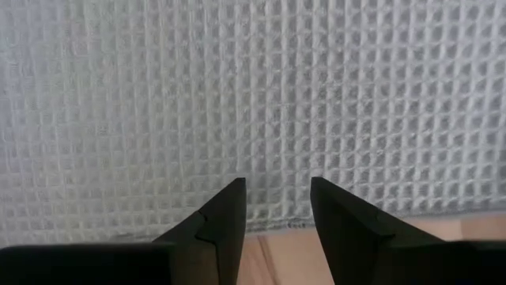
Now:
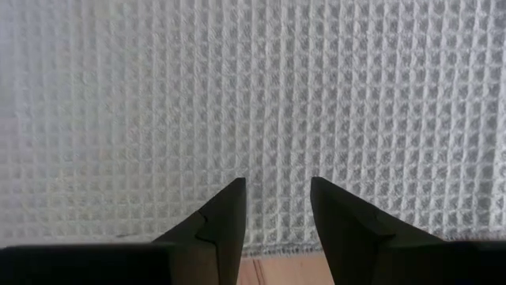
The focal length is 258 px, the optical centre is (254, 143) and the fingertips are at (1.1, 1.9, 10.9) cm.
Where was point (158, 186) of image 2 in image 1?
[158, 178]
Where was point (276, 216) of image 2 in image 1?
[281, 191]
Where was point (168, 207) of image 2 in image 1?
[169, 199]
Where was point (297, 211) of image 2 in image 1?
[303, 185]
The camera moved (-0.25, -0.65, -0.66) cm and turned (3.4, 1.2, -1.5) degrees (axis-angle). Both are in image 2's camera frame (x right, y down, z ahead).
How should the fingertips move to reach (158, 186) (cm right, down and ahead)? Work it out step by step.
Match in image 1: (158, 178)
Lens distortion: small
Corrected for the turn = (158, 178) rotated by (-3.4, -1.2, 1.5) degrees = (150, 191)
Shift in x = 150 - 158 = -8 px, too small to triangulate
Depth ≈ 12.8 cm
Right of the camera = (x - centre x) · depth / focal length = (158 - 254) · 12.8 / 258 = -4.8 cm
Down from the camera = (y - centre y) · depth / focal length = (186 - 143) · 12.8 / 258 = 2.1 cm
Offset = (right, down, depth) - fingertips = (-4.8, 2.1, 12.8) - (1.1, 1.9, 10.9) = (-5.9, 0.2, 1.9) cm
If I closed now, would that point be between the fingertips? no
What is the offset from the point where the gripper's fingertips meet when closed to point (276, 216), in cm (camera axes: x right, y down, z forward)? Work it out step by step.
Match in image 1: (281, 191)
Lens distortion: small
Corrected for the turn = (281, 191) rotated by (-3.4, -1.2, 1.5) degrees = (274, 208)
Shift in y = 208 - 216 = -8 px, too small to triangulate
Depth ≈ 12.7 cm
Right of the camera = (x - centre x) · depth / focal length = (276 - 254) · 12.7 / 258 = 1.1 cm
Down from the camera = (y - centre y) · depth / focal length = (216 - 143) · 12.7 / 258 = 3.6 cm
Offset = (right, down, depth) - fingertips = (1.1, 3.6, 12.7) - (1.1, 1.9, 10.9) = (0.0, 1.7, 1.8) cm
If I closed now, would that point be between the fingertips? no
